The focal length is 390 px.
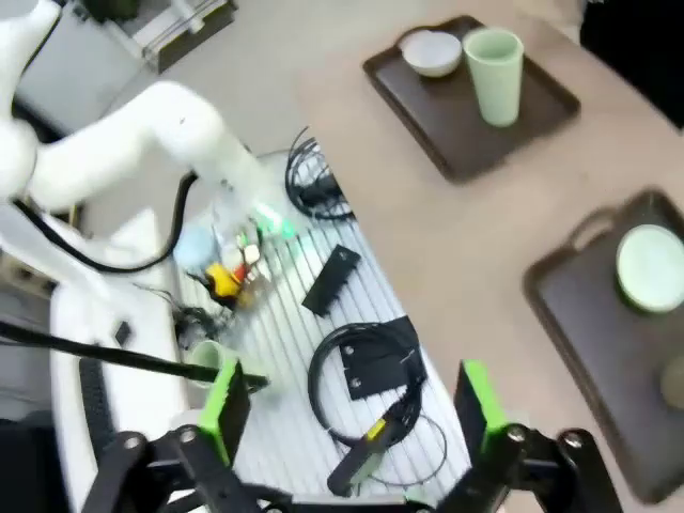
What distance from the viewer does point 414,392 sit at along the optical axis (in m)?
0.631

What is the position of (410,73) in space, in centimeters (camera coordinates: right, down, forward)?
(13.2, -39.8, 72.7)

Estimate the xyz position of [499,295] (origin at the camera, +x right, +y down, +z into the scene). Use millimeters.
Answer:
(215, 42, 517)

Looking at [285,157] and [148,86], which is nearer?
[285,157]

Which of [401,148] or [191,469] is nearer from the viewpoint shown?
[191,469]

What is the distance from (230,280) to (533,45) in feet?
2.704

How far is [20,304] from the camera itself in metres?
1.984

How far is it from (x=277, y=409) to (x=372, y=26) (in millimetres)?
2350

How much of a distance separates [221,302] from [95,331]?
1.578ft

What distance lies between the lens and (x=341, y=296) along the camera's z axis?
775 mm

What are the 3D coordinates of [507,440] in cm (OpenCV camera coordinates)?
(4.2, 4.6, 8.9)

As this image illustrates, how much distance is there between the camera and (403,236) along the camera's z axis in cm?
60.7

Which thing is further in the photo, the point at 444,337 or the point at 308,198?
the point at 308,198

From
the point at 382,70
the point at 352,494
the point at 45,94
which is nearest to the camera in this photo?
the point at 352,494

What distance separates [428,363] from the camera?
65.3 centimetres

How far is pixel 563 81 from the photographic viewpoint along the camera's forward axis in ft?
1.956

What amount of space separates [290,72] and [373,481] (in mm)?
2354

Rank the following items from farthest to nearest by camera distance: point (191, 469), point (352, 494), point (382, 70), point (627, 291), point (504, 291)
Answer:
point (382, 70) > point (352, 494) > point (504, 291) > point (627, 291) > point (191, 469)

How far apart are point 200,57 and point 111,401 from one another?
303.6cm

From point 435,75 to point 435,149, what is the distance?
167mm

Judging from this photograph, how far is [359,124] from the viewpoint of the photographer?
0.727 m

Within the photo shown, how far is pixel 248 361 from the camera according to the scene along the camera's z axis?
0.733m

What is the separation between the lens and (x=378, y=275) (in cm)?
76.0
